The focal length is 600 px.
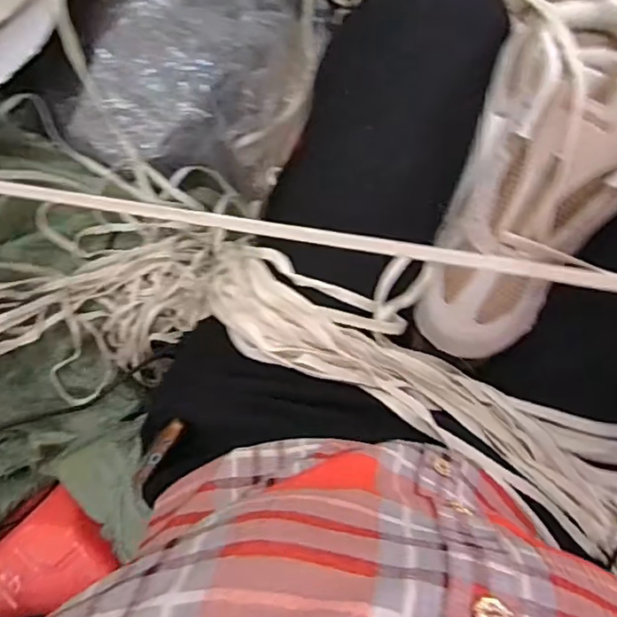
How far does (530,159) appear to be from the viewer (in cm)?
37.2

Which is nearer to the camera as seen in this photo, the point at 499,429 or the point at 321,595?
the point at 321,595

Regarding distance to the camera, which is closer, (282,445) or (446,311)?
(282,445)

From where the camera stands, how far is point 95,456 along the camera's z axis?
58.2 cm

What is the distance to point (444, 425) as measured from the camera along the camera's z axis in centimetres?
39.7

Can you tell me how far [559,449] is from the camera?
407mm

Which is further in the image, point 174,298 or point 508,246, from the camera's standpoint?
point 174,298

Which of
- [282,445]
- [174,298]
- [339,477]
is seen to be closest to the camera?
[339,477]

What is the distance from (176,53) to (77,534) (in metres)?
0.495

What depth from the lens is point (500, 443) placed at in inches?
15.86

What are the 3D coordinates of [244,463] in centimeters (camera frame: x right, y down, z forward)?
(-3.9, 9.4, 35.5)

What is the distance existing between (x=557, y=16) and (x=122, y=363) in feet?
1.798

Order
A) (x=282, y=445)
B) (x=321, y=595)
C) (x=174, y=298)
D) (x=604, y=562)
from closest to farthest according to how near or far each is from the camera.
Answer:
(x=321, y=595), (x=282, y=445), (x=604, y=562), (x=174, y=298)

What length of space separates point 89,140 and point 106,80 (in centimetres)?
6.5

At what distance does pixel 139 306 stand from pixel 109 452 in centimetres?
16.4

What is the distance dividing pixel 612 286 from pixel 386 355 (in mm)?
153

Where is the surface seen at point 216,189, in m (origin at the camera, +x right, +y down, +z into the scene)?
(-0.104, -0.135, 0.692)

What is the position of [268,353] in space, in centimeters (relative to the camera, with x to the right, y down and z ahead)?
(-2.8, 3.2, 41.4)

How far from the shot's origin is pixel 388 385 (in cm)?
39.5

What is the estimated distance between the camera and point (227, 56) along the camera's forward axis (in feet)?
2.103

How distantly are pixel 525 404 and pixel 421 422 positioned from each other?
8.7 cm

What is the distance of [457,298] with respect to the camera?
41.2 centimetres

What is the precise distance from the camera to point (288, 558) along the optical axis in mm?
198
